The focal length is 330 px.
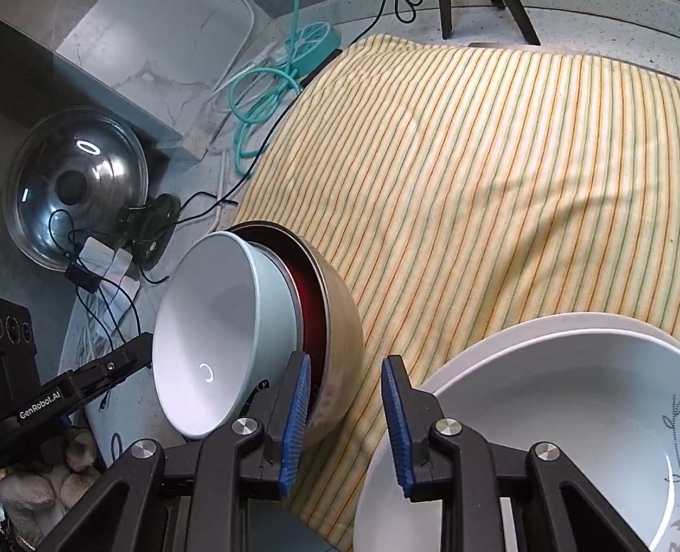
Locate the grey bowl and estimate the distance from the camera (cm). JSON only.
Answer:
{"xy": [216, 337], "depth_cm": 17.5}

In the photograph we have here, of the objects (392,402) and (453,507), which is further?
(392,402)

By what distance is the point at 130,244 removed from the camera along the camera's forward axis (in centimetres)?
48.6

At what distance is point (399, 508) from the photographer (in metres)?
0.12

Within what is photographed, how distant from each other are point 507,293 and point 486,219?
0.153ft

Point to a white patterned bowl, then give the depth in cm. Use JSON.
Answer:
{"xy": [585, 424], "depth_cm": 11.6}

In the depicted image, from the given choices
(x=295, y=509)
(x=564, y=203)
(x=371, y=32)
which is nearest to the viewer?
(x=564, y=203)

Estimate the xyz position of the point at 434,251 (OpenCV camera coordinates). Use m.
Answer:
(0.057, -0.015, 0.199)

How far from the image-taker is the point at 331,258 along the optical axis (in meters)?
0.24

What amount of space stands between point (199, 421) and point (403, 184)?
0.20 metres

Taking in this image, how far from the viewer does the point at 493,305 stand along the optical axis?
0.553 ft

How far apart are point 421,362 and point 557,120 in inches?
7.32

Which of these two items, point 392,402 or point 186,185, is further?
point 186,185

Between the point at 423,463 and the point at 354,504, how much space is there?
141mm

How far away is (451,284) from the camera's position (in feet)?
0.60

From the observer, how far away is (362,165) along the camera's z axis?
250 mm

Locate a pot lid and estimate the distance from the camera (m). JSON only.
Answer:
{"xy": [75, 191], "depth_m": 0.413}

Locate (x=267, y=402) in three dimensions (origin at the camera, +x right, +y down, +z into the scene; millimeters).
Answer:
(-21, 37, 92)

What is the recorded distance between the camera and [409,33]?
33.3 centimetres

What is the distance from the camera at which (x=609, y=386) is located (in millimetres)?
106

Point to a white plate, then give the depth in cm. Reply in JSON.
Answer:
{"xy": [395, 532], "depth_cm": 11.7}
